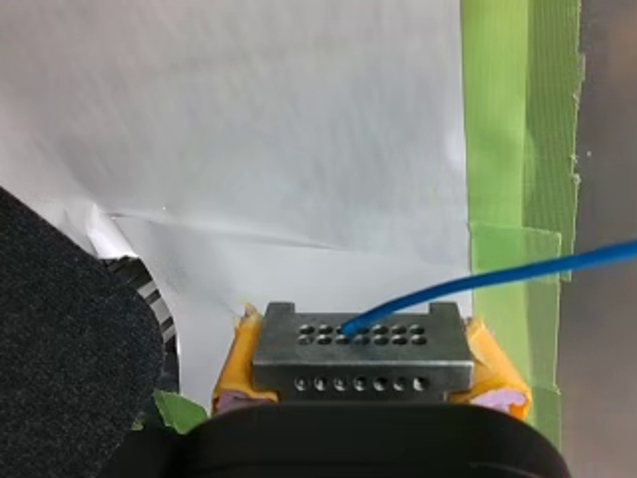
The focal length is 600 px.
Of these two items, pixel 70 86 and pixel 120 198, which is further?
pixel 120 198

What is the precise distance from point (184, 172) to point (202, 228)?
0.131ft

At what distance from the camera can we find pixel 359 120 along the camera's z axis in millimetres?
267

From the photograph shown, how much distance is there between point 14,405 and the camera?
0.403 m

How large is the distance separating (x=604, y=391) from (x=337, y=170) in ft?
0.544

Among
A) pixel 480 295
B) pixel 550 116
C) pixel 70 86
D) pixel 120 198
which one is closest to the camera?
pixel 550 116

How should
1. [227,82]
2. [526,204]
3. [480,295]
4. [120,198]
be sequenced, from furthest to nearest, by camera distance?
[120,198] > [227,82] > [480,295] > [526,204]

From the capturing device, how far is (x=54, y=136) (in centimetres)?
40.8

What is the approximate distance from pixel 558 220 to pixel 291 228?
149 millimetres

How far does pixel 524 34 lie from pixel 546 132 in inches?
1.45

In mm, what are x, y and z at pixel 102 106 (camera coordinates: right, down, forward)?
(-128, -78, 367)

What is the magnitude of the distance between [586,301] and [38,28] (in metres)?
0.320

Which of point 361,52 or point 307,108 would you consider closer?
point 361,52

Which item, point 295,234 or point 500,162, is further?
point 295,234

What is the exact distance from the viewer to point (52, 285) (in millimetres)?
449

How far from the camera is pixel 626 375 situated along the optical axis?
26.6 centimetres

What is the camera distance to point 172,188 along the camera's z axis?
1.257 ft

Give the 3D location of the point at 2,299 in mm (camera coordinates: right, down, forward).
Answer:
(-217, 42, 426)

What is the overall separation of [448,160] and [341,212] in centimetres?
7.3

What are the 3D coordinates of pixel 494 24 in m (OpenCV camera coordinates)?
(0.062, -0.075, 0.211)

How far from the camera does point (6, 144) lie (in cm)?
43.0

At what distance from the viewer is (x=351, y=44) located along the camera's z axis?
0.816ft

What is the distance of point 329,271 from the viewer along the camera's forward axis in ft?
1.105
